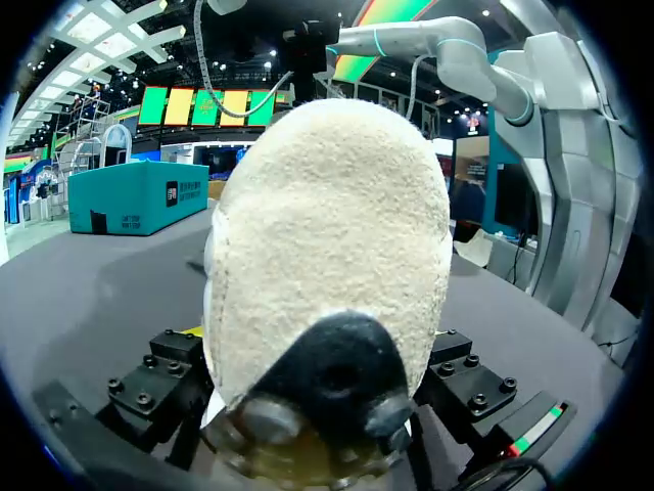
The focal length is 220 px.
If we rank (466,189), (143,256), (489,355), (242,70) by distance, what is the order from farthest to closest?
(242,70) > (466,189) > (143,256) > (489,355)

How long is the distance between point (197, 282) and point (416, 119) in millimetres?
2914

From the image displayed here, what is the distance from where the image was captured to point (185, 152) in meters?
3.832

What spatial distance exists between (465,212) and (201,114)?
18.882ft

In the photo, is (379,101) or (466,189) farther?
(466,189)

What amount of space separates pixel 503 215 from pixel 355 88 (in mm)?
2022

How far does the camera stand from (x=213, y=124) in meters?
3.823

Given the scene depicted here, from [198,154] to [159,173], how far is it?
4.568 m

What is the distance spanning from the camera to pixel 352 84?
76.79 inches

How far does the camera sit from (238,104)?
12.416ft

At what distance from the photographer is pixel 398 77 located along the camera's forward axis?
13.007 feet

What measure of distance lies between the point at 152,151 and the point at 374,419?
566.1cm

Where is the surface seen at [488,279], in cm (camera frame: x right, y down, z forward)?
(26.6, 5.5, 26.1)

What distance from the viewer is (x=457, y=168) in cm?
317.0

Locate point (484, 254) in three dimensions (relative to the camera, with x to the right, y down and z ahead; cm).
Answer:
(153.7, 8.7, 158.6)

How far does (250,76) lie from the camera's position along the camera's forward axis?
3673 mm

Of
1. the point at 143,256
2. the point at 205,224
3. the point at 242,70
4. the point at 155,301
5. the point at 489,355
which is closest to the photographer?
the point at 489,355

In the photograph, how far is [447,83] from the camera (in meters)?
0.308

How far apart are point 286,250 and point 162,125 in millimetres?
5648

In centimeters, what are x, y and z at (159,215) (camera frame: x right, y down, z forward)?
(-32.2, -5.9, 34.7)

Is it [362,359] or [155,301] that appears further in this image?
[155,301]

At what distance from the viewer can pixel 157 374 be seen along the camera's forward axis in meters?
0.045
